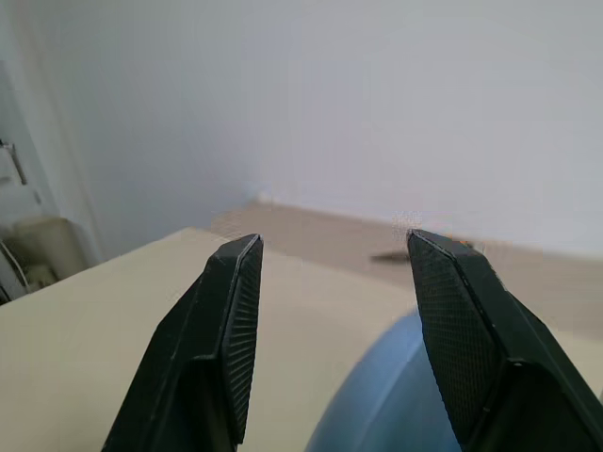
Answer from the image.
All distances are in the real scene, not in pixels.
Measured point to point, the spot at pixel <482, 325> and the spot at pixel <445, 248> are 0.022 m apart.
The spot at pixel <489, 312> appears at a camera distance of 0.062 m.
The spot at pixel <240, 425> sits 0.068 m from the camera.
